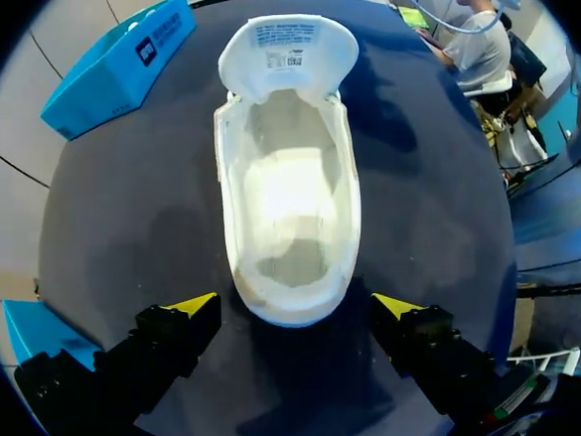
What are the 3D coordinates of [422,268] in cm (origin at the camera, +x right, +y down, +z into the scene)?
(14.3, 5.6, 19.2)

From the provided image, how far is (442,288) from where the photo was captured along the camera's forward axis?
0.18 m

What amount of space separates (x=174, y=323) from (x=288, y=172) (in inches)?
6.90

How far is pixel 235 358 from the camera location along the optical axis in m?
0.17

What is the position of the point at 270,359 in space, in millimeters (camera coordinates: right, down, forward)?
(-21, 140, 175)

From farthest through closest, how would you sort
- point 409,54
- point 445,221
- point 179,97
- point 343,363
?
point 409,54 → point 179,97 → point 445,221 → point 343,363

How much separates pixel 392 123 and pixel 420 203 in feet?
0.38

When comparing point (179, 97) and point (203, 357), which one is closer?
point (203, 357)

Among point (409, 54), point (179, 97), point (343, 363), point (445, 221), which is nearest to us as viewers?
point (343, 363)

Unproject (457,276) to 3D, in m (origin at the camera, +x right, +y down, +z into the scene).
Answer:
(0.199, 0.071, 0.186)

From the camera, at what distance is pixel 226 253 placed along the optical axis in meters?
0.20

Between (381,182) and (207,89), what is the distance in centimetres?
29.1

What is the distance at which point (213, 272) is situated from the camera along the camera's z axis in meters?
0.20

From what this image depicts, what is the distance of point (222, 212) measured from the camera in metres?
0.21

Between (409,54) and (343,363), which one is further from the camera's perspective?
(409,54)

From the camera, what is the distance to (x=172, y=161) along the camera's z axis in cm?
23.5

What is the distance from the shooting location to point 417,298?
184mm

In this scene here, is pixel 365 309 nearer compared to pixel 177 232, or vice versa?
pixel 365 309

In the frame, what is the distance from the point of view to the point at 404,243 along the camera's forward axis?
200mm

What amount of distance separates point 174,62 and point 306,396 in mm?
608

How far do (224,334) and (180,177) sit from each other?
0.609 feet

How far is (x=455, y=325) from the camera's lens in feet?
0.56

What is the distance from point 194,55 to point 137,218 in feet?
1.17
